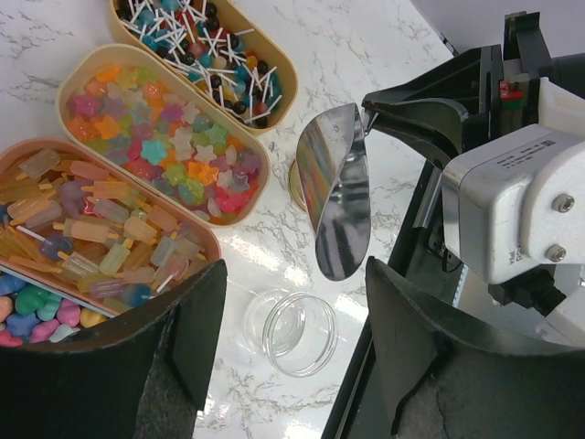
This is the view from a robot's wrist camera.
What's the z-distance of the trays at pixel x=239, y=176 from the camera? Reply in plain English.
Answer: Roughly 0.373 m from the viewpoint.
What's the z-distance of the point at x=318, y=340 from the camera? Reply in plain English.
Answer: Roughly 0.440 m from the viewpoint.
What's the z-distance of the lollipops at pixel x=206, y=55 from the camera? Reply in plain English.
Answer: Roughly 0.365 m from the viewpoint.
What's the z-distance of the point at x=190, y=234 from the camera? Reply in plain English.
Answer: Roughly 0.348 m from the viewpoint.
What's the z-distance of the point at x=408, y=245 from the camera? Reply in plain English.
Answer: Roughly 0.537 m from the viewpoint.
